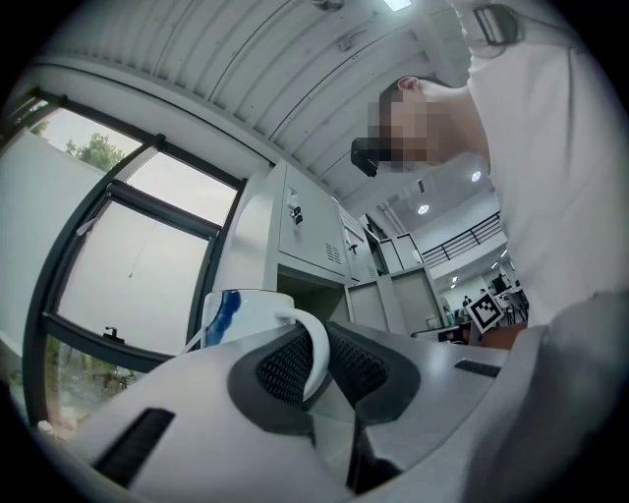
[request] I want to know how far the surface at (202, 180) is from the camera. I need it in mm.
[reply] 1004
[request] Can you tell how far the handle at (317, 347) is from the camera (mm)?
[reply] 92
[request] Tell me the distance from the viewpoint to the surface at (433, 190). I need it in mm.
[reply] 3926
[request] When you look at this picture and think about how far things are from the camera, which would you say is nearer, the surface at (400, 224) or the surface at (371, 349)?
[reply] surface at (371, 349)
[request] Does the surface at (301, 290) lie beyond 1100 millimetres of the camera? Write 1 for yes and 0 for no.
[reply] 0
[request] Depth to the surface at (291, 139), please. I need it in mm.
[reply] 1309
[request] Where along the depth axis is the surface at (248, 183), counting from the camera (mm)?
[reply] 1182
